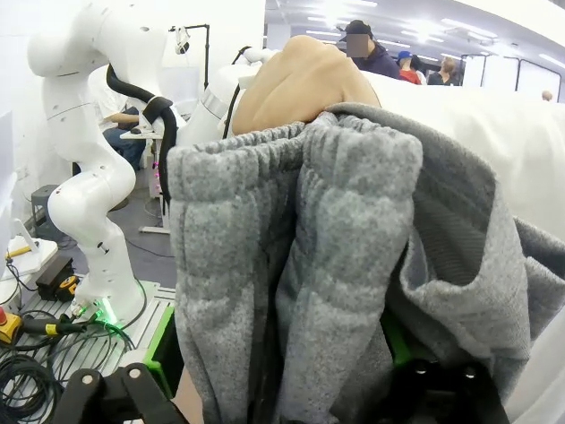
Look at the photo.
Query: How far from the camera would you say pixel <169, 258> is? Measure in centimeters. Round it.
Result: 225 centimeters
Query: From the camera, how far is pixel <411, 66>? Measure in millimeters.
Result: 3497 millimeters
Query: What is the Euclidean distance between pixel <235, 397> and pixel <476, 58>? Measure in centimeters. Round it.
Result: 643 centimeters
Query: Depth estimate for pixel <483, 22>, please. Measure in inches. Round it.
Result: 134 inches
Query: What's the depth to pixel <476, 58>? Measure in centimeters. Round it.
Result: 466 centimeters
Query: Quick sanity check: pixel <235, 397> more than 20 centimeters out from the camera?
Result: nope
